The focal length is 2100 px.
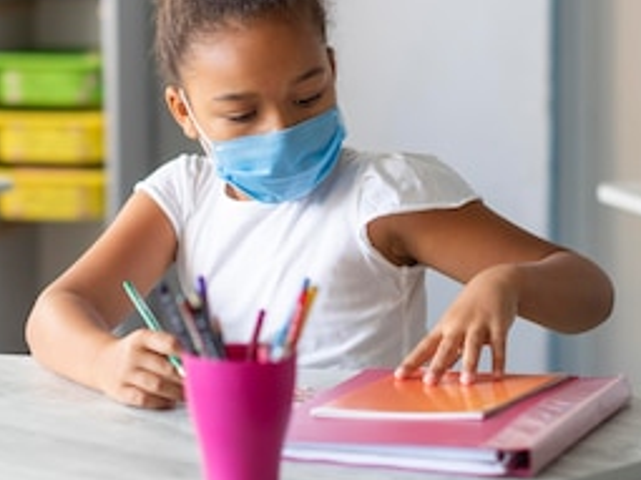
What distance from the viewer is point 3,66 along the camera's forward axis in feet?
15.0

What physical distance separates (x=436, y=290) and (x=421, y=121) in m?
0.38

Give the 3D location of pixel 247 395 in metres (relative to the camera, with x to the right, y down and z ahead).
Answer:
(-0.05, 0.10, 1.35)

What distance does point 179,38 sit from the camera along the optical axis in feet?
6.40

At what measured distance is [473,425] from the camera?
5.01 ft

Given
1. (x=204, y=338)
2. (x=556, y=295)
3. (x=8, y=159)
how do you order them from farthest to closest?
1. (x=8, y=159)
2. (x=556, y=295)
3. (x=204, y=338)

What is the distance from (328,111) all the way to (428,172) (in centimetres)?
14

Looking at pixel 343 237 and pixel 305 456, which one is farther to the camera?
pixel 343 237

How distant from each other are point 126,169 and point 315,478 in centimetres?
315

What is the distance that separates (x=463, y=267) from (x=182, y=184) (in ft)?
0.98

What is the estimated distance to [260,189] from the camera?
77.0 inches

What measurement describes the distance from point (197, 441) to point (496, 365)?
27cm

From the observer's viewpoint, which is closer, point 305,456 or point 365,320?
point 305,456

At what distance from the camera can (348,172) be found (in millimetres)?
2005

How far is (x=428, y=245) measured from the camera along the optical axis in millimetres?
1983

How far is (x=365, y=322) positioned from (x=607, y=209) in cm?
252

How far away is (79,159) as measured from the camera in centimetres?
456

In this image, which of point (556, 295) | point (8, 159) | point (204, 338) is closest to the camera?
point (204, 338)

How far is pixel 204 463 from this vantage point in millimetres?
1391

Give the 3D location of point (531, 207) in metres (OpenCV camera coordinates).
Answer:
(0.44, -0.07, 4.37)

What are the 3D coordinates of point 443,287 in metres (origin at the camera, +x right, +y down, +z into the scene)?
(0.25, 0.10, 4.31)

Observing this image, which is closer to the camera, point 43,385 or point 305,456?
point 305,456

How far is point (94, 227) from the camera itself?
4917 millimetres
